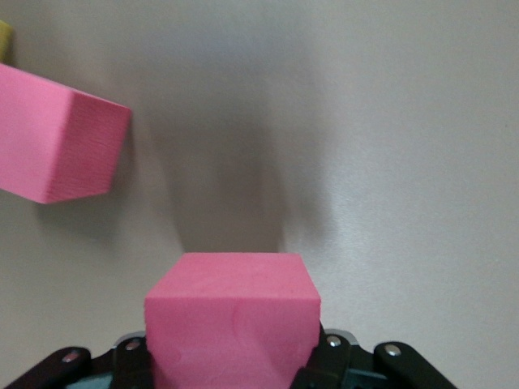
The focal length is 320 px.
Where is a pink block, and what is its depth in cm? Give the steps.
Pixel: (62, 134)
Edge pixels: (33, 200), (66, 87)
Span in the image = sqrt((66 - 33)**2 + (200 - 87)**2) = 118 px
Actual span ~ 6.0 cm
Depth = focal length * actual span / span in the image = 320 * 6.0 / 118 = 16.3 cm
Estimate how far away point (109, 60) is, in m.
0.205
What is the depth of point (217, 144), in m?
0.207
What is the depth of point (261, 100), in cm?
20.1
